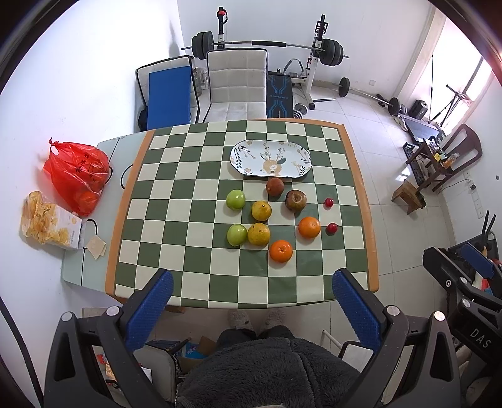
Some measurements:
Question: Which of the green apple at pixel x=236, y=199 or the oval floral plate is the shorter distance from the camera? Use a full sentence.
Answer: Of the green apple at pixel x=236, y=199 and the oval floral plate, the shallower in depth is the green apple.

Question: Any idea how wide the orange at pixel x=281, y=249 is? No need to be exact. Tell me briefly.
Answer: For the orange at pixel x=281, y=249, the width is 6 centimetres.

